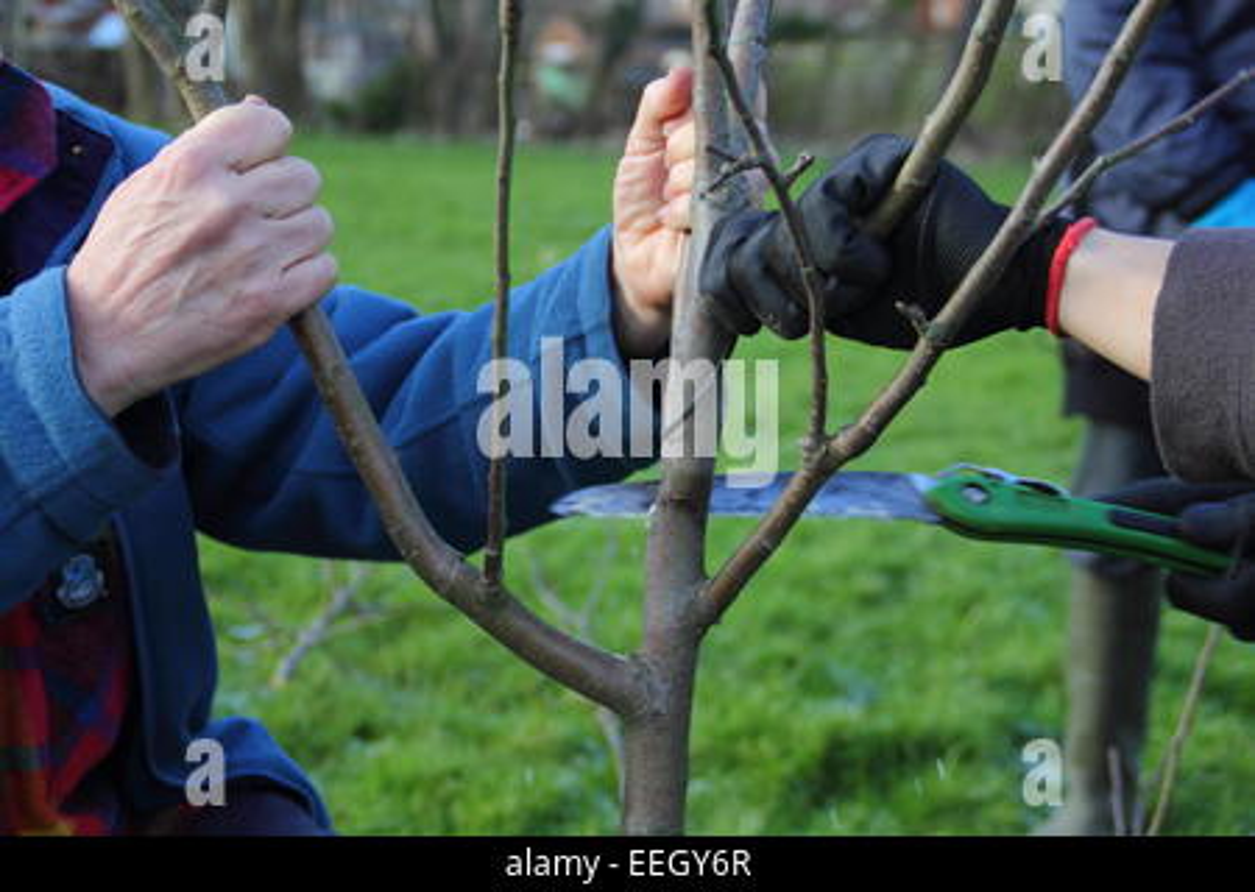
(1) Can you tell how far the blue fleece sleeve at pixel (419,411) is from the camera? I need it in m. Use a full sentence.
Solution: The blue fleece sleeve at pixel (419,411) is at a depth of 1.47 metres.
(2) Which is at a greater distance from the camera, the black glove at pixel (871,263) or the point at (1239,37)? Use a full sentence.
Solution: Comparing the point at (1239,37) and the black glove at pixel (871,263), the more distant object is the point at (1239,37).
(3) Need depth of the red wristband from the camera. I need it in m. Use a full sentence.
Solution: Seen from the camera, the red wristband lies at a depth of 1.25 metres.
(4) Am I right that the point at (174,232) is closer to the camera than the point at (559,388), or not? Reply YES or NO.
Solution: YES
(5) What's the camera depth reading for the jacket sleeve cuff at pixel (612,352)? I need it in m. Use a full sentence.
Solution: The jacket sleeve cuff at pixel (612,352) appears at a camera distance of 1.37 metres.
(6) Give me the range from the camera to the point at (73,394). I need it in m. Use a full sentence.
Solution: In camera coordinates, the point at (73,394) has a depth of 1.22 metres.
